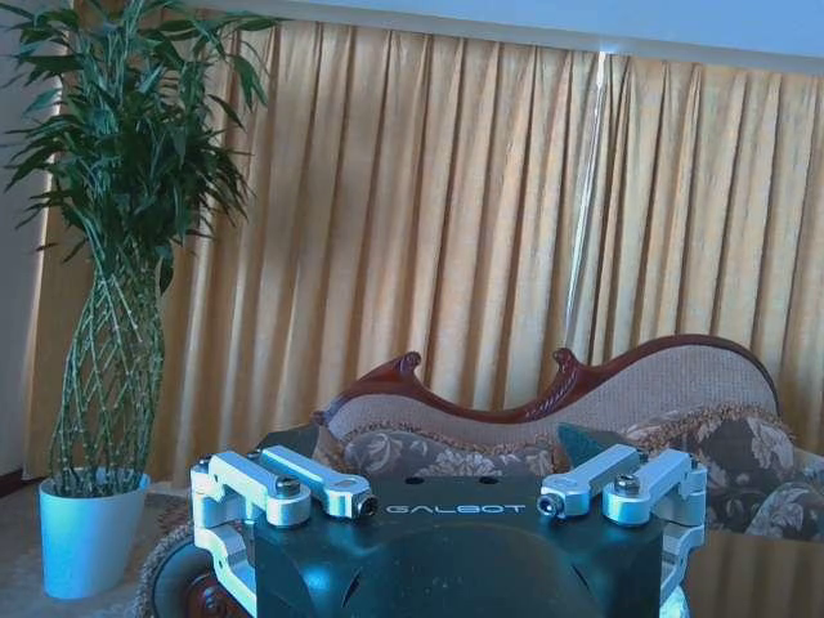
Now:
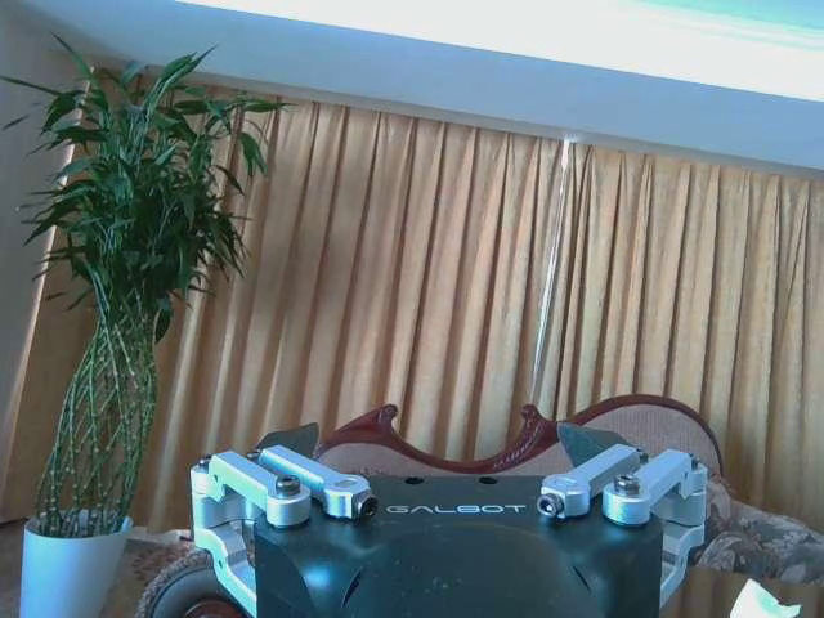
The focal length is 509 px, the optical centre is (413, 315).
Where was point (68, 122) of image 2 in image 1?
[49, 51]
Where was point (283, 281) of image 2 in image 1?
[294, 225]
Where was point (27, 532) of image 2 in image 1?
[42, 492]
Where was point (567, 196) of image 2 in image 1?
[602, 117]
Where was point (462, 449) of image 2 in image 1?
[491, 398]
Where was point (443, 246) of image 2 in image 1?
[465, 180]
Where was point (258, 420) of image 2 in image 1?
[275, 374]
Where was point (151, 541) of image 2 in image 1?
[176, 495]
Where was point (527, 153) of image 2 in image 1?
[557, 70]
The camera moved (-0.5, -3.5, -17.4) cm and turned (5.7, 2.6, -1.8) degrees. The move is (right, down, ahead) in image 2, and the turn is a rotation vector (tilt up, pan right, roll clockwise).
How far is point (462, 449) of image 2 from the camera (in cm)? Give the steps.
Same point in image 1: (491, 398)
Lens distortion: small
Without the rotation = (491, 398) rotated by (-5.7, -2.6, 1.8) degrees = (465, 452)
Shift in x = 465 − 462 = 3 px, too small to triangulate
Depth ≈ 254.2 cm
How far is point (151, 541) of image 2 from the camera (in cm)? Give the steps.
Same point in image 1: (176, 495)
Lens distortion: small
Without the rotation = (176, 495) rotated by (-5.7, -2.6, 1.8) degrees = (130, 551)
Shift in x = 130 − 151 = -21 px
Pixels from centre = 130 − 413 = -283 px
Depth = (focal length × move right − pixels from centre × move ahead) / shift = (509 × (-0.5) − (-283) × (-17.4)) / (-21) = (-254.5 − 4924.2) / (-21) = -5178.7 / (-21) = 246.6 cm
